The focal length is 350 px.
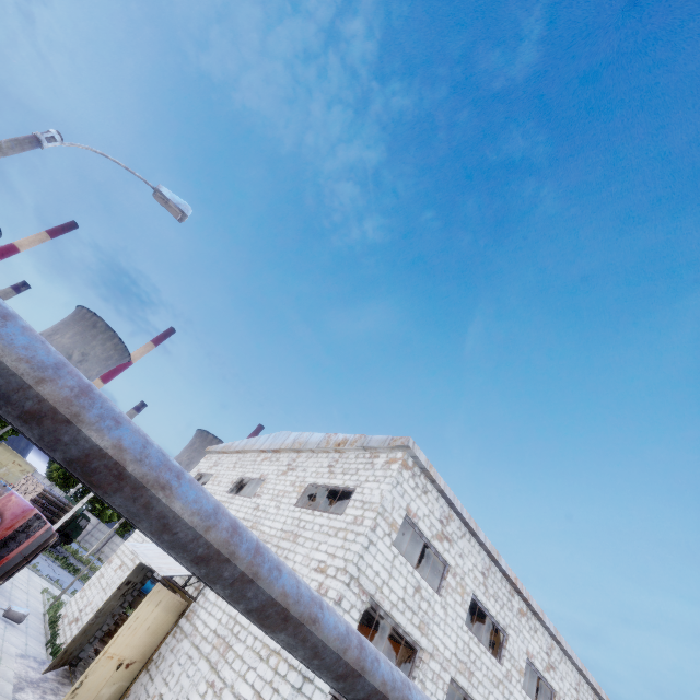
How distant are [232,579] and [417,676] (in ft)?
33.8

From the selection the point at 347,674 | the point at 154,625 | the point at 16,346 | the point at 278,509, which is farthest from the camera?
the point at 278,509

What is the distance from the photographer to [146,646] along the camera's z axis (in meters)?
11.0

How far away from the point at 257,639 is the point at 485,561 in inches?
340

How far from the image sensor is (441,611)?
1126 centimetres

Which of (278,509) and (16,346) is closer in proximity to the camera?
(16,346)

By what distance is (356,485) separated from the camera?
39.5 ft

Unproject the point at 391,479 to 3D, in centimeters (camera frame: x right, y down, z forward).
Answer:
(131, 414, 1119)

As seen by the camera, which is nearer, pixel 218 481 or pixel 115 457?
pixel 115 457

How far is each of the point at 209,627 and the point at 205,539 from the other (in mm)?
10596

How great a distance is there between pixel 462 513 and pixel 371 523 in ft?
14.1

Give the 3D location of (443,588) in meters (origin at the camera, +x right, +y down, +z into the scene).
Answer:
(3.09, 7.90, 11.57)

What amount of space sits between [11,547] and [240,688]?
15.7 m

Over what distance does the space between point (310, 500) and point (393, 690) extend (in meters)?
17.8

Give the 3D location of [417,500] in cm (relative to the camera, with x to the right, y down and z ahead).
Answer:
(224, 501, 1166)

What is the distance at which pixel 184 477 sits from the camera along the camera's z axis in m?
3.30

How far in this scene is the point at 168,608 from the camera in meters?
11.4

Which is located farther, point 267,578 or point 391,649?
point 391,649

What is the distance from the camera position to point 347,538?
10.3 metres

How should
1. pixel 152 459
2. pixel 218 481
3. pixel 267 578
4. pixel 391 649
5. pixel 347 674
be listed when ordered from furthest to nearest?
pixel 391 649, pixel 218 481, pixel 347 674, pixel 267 578, pixel 152 459

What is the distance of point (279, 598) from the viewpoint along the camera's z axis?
355 cm

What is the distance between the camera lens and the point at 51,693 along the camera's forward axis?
11.6 metres

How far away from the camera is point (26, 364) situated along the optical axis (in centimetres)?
268
